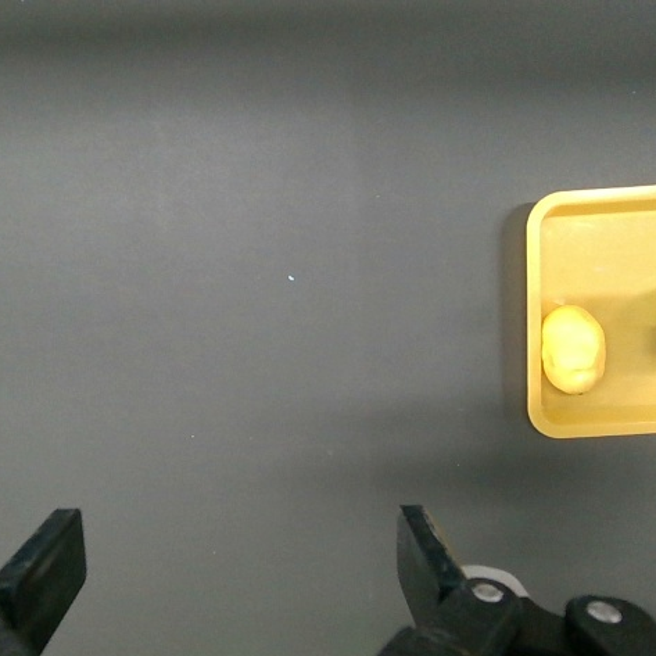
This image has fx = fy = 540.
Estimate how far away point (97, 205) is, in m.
0.60
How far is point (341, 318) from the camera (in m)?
0.60
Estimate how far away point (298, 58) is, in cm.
57.1
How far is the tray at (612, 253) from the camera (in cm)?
58.0
